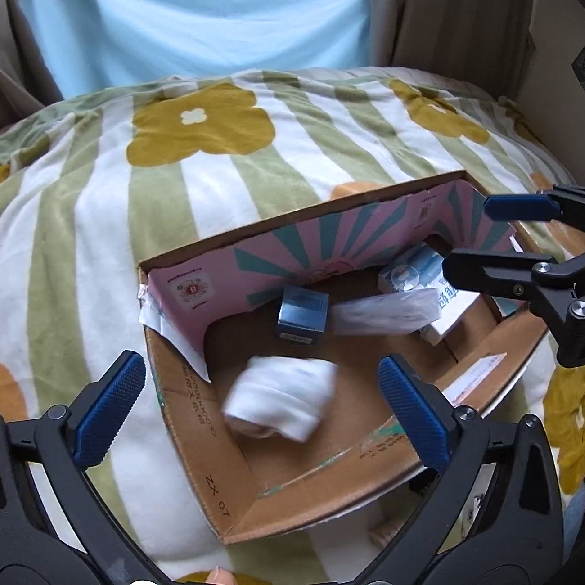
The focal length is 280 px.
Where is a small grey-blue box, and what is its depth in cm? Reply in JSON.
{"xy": [301, 313], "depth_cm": 21.3}
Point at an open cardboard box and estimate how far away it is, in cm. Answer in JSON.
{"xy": [209, 455], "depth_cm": 12.8}
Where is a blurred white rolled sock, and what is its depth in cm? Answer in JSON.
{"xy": [281, 405], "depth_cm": 17.2}
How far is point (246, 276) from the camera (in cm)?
21.2
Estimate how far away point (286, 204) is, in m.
0.297
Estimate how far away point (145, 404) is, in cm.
20.0
